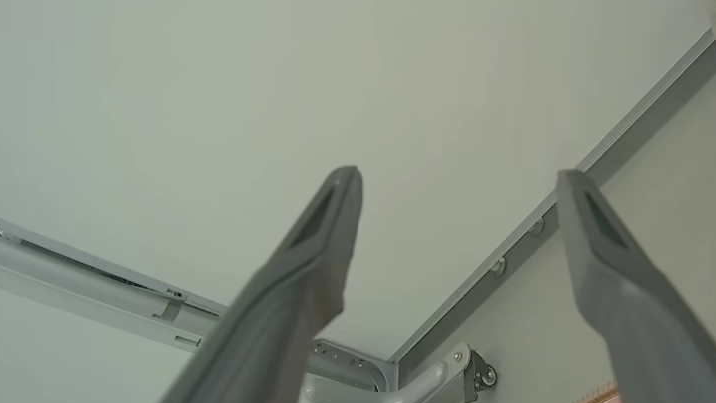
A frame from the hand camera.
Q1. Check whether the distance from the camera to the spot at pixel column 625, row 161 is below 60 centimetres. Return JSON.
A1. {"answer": false}

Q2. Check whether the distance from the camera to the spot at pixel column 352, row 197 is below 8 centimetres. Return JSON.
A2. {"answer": false}

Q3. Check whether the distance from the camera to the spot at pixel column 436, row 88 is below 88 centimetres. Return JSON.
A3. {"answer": true}

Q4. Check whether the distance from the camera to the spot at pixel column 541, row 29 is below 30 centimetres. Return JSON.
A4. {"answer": false}

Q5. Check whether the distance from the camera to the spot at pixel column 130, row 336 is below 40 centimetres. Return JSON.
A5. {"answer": false}

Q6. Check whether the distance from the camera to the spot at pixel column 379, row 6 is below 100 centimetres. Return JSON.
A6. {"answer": true}

